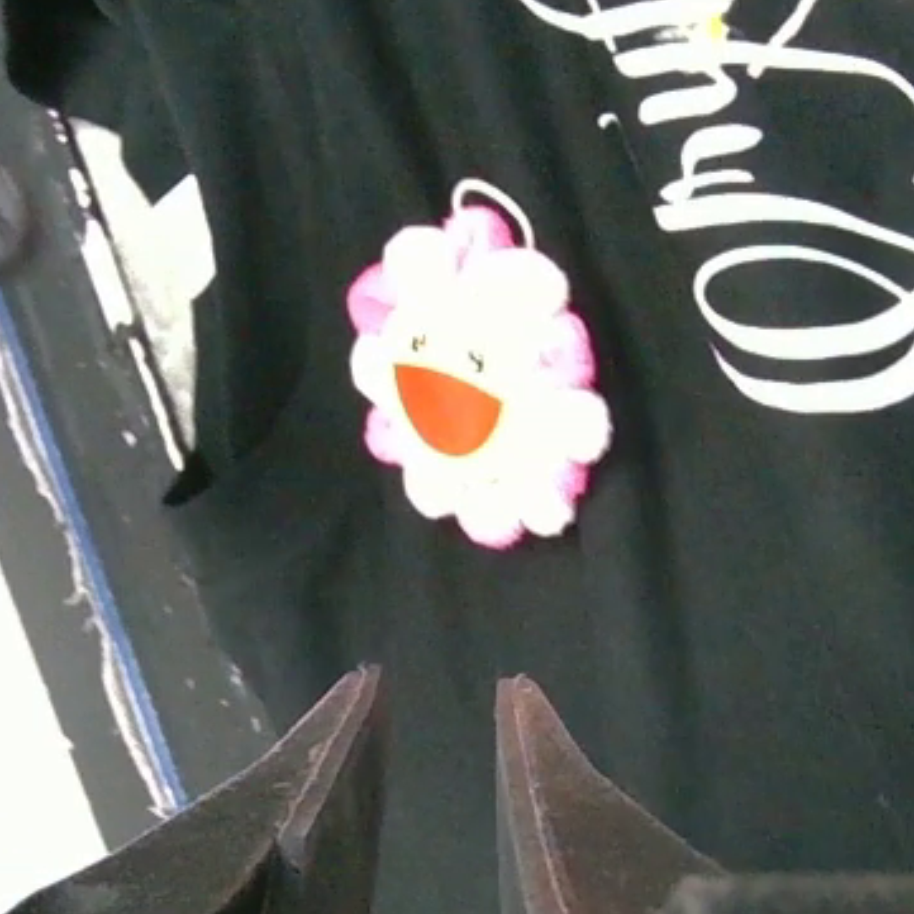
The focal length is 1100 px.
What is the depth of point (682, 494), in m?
0.215
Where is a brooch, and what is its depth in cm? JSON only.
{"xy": [474, 398], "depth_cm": 21.7}
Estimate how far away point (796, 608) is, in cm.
20.4
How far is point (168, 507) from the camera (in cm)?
28.5
